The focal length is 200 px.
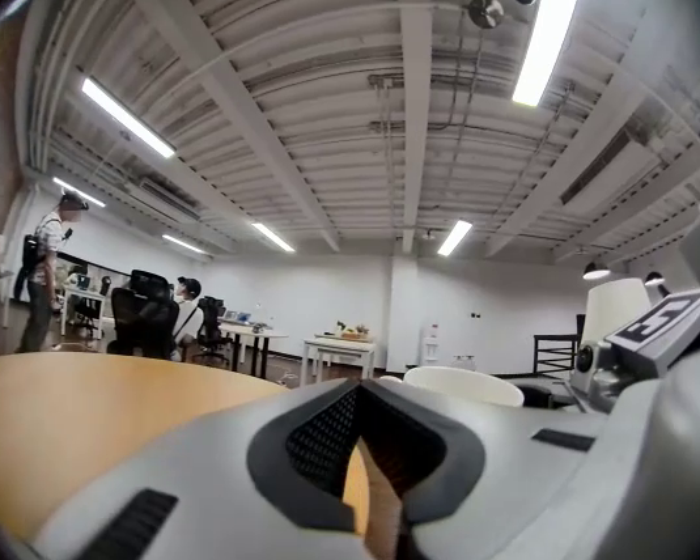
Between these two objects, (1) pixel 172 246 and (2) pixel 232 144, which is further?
(1) pixel 172 246

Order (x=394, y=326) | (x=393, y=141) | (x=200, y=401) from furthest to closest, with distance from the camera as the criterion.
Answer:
(x=394, y=326) > (x=393, y=141) > (x=200, y=401)

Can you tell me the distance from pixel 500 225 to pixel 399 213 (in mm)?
1896

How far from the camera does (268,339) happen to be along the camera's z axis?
2419 mm

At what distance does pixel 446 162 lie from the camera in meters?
1.989

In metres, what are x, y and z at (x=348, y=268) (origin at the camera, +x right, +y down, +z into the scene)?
(-0.025, -0.242, 4.230)

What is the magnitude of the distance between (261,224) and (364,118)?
6.874 ft

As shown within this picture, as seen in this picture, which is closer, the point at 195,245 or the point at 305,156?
the point at 305,156

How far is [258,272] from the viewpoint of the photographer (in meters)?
4.563

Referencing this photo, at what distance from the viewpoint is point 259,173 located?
246.0cm

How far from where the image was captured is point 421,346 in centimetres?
346.5

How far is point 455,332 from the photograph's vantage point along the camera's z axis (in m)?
3.477

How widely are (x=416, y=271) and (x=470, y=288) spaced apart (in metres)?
1.160

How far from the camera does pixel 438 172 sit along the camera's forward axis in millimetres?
2152

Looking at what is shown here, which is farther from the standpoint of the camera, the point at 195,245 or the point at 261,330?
the point at 195,245

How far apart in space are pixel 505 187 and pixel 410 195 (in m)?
1.392

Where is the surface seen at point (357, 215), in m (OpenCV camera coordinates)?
(0.139, -1.155, 3.408)

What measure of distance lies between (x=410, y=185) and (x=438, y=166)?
1.597ft

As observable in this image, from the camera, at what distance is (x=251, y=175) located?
2502 millimetres

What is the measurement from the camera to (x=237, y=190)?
2.837 meters

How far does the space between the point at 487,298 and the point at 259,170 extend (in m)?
4.579

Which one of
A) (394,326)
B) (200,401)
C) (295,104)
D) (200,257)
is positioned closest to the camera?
(200,401)

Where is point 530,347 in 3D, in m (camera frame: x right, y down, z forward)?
(3.690, 1.383, 3.060)
